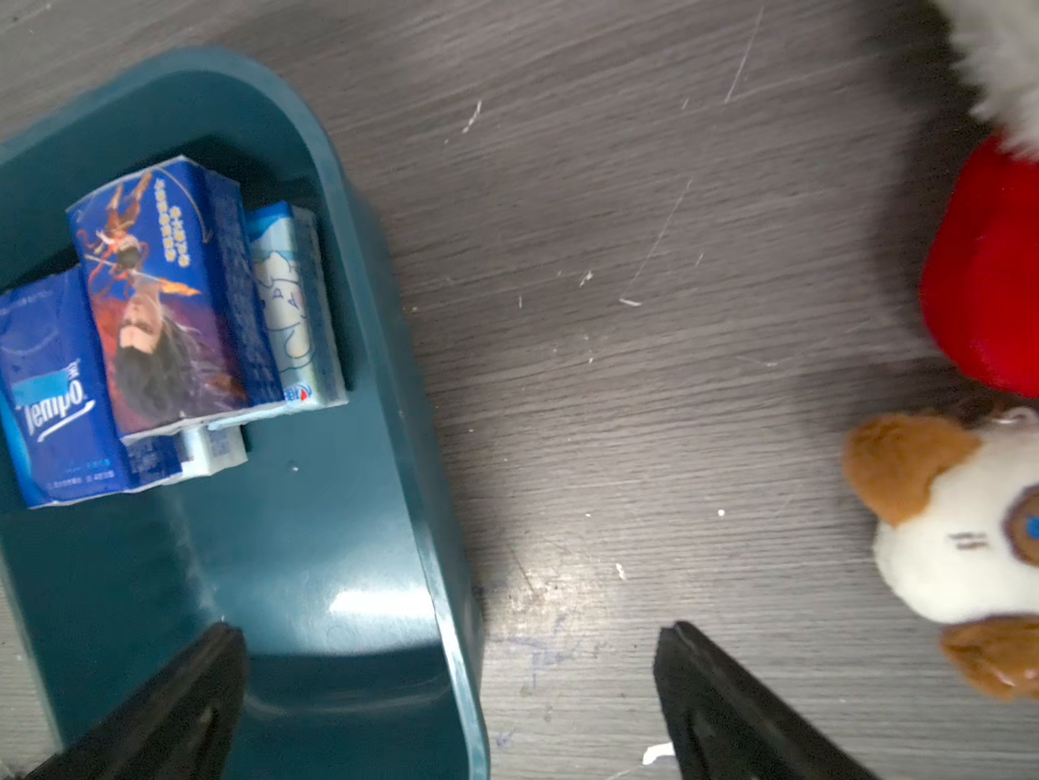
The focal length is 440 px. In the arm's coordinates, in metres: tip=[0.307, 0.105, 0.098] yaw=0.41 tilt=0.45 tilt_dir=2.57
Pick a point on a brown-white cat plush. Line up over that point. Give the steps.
Brown-white cat plush: pixel (972, 583)
Spot straight below the gripper: (519, 504)
Offset right in the picture ≈ 0.132 m
Offset up in the picture ≈ -0.001 m
Picture right, in the arm's axes = (cos(yaw), sin(yaw)) = (cos(0.41), sin(0.41)) = (0.917, 0.399)
Picture up, in the arm's axes = (-sin(yaw), cos(yaw)) = (-0.399, 0.917)
Move = offset right × picture right + offset up × picture up = 0.132 × (0.917, 0.399) + (-0.001) × (-0.399, 0.917) = (0.121, 0.052) m
New position = tip + move = (0.307, 0.105) + (0.121, 0.052) = (0.428, 0.157) m
Distance to move = √(0.121² + 0.052²) = 0.132 m
Lined up to begin with (within 0.02 m)? 0.132 ≥ 0.02, so no
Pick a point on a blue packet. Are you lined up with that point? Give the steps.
Blue packet: pixel (72, 459)
Spot straight below the gripper: (519, 504)
Offset right in the picture ≈ -0.148 m
Offset up in the picture ≈ 0.022 m
Picture right, in the arm's axes = (cos(yaw), sin(yaw)) = (cos(0.41), sin(0.41)) = (0.917, 0.399)
Picture up, in the arm's axes = (-sin(yaw), cos(yaw)) = (-0.399, 0.917)
Move = offset right × picture right + offset up × picture up = -0.148 × (0.917, 0.399) + 0.022 × (-0.399, 0.917) = (-0.144, -0.039) m
New position = tip + move = (0.307, 0.105) + (-0.144, -0.039) = (0.163, 0.066) m
Distance to move = √((-0.144)² + (-0.039)²) = 0.149 m
Lined up (within 0.02 m)? 0.149 ≥ 0.02, so no
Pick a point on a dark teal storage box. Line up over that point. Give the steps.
Dark teal storage box: pixel (310, 548)
Spot straight below the gripper: (519, 504)
Offset right in the picture ≈ -0.096 m
Offset up in the picture ≈ -0.027 m
Picture right, in the arm's axes = (cos(yaw), sin(yaw)) = (cos(0.41), sin(0.41)) = (0.917, 0.399)
Picture up, in the arm's axes = (-sin(yaw), cos(yaw)) = (-0.399, 0.917)
Move = offset right × picture right + offset up × picture up = -0.096 × (0.917, 0.399) + (-0.027) × (-0.399, 0.917) = (-0.077, -0.063) m
New position = tip + move = (0.307, 0.105) + (-0.077, -0.063) = (0.230, 0.042) m
Distance to move = √((-0.077)² + (-0.063)²) = 0.099 m
Lined up to begin with (within 0.02 m)? 0.099 ≥ 0.02, so no
